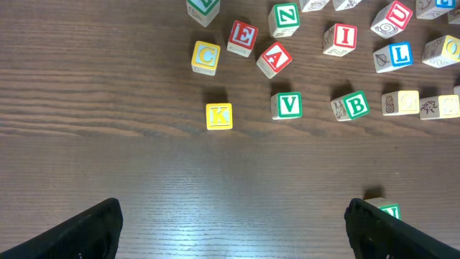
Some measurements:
**For the fingers to point straight at the wooden block at 206,52, how much horizontal and vertical travel is needed (centimeters)?**
left 2.9 cm; up 3.2 cm

**left or right of the gripper, the green-faced cube at 286,101?**
right

**After a 8.9 cm push forward along its pointing axis, is the end effector still shy of the wooden block at 206,52? (yes/no)**
yes

**Advance the TCP 15 cm along its approach direction: would it remain short of the green-faced cube at 286,101? (yes/no)**
yes

